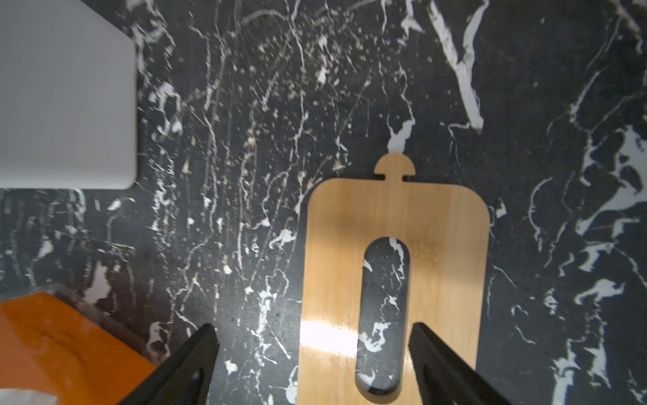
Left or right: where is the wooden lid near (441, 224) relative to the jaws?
Right
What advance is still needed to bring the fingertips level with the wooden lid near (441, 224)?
6.0 centimeters
